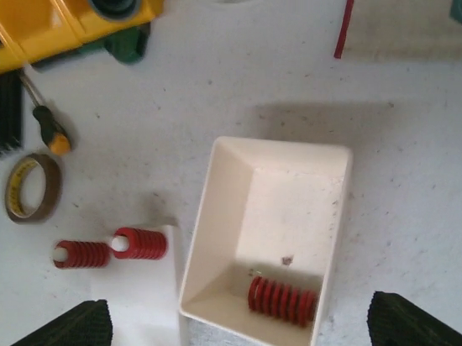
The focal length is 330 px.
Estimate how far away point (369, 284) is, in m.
0.263
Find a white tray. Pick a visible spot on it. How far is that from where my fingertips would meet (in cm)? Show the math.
Where the fingertips would meet: pixel (233, 312), depth: about 9.6 cm
White tray: pixel (216, 210), depth: about 27.7 cm
Ahead = object depth - fingertip depth = 27.7 - 9.6 = 18.1 cm
Right of the fingertips: about -1.3 cm
Down from the fingertips: about -2.5 cm
Straight-line distance = sqrt(ahead^2 + right^2 + down^2) = sqrt(18.1^2 + (-1.3)^2 + (-2.5)^2) = 18.3 cm
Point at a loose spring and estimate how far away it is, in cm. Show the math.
Location: (281, 301)
Edges: (277, 318), (286, 285)
Span in pixels = sqrt((286 - 277)^2 + (318 - 285)^2) = 34 px
Actual span: about 2.8 cm
Distance from the camera = focal length * actual span / span in pixels = 330 * 2.8 / 34 = 27.2 cm
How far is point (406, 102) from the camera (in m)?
0.272
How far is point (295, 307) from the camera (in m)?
0.258
